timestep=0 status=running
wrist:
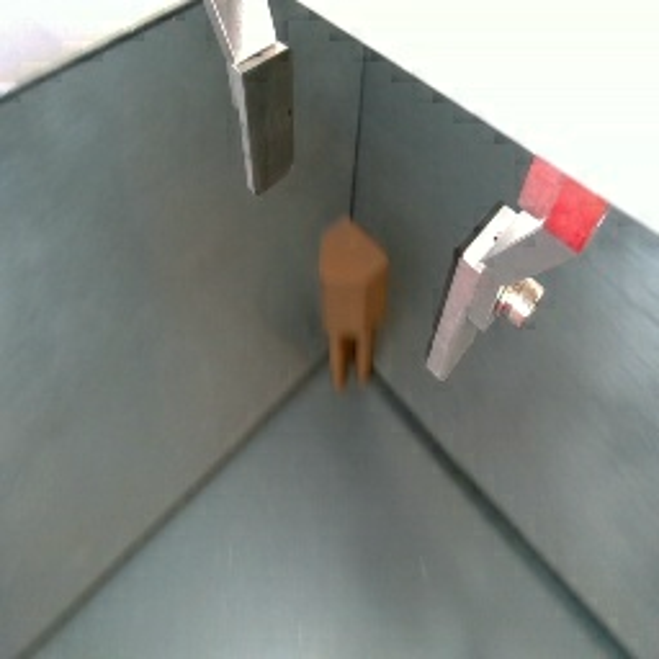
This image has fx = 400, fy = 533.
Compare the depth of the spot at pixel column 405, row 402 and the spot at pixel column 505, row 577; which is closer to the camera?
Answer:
spot at pixel column 505, row 577
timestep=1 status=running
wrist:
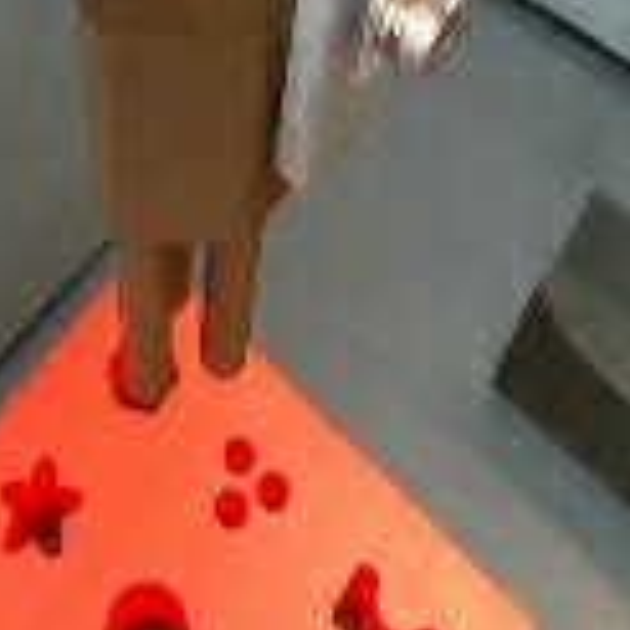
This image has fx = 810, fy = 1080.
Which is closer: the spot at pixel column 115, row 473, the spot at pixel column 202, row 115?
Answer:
spot at pixel column 202, row 115
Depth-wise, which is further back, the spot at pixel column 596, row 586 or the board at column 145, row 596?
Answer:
spot at pixel column 596, row 586
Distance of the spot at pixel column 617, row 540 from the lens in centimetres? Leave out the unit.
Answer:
45.2
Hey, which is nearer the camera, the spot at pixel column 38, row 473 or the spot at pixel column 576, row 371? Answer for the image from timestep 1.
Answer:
spot at pixel column 38, row 473
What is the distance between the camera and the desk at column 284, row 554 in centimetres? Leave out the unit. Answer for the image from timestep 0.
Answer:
26.4
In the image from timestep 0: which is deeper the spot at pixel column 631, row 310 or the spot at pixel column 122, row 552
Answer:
spot at pixel column 122, row 552
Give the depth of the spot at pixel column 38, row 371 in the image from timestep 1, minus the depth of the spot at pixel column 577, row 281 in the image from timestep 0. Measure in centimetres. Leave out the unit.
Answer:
14.9
